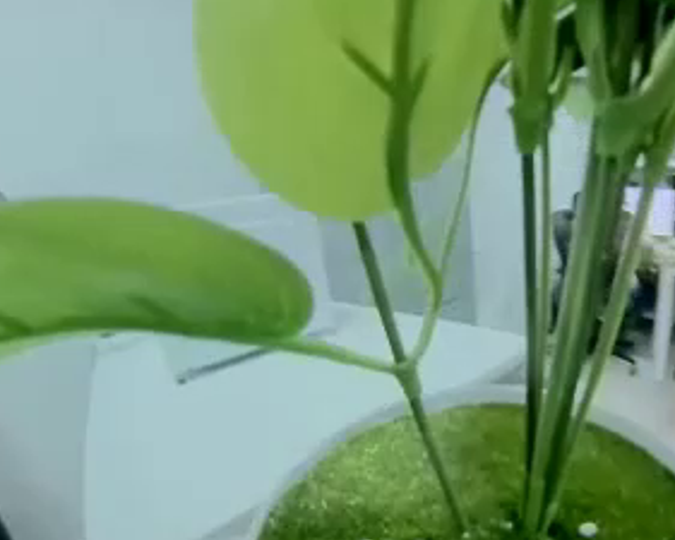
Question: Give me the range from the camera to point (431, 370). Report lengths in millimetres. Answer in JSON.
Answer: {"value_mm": 464}

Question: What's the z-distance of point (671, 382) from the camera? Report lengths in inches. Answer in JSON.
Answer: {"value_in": 52.6}

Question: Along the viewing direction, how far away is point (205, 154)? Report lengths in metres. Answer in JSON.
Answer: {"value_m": 1.239}

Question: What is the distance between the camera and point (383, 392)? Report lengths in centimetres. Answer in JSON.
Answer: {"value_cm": 43.1}

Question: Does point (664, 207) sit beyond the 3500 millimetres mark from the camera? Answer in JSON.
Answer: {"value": false}

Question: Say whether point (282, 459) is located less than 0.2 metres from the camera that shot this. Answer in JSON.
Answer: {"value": false}

